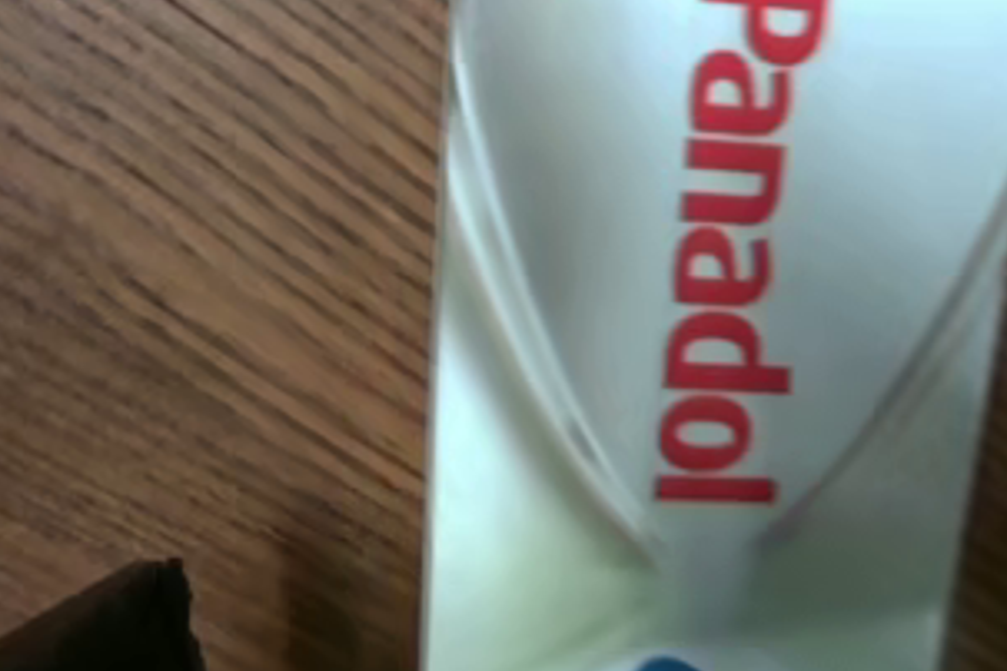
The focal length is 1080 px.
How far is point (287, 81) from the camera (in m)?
0.111
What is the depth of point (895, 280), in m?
0.097
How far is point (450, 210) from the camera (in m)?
0.092
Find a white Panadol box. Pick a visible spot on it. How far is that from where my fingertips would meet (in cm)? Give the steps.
Where the fingertips would meet: at (654, 620), depth ~ 9.5 cm
White Panadol box: at (746, 58), depth ~ 9.1 cm
Ahead = object depth - fingertip depth = 9.1 - 9.5 = -0.4 cm
Right of the fingertips ~ 0.8 cm
Down from the fingertips ~ -4.9 cm
Straight-line distance = sqrt(ahead**2 + right**2 + down**2) = sqrt((-0.4)**2 + 0.8**2 + (-4.9)**2) = 5.0 cm
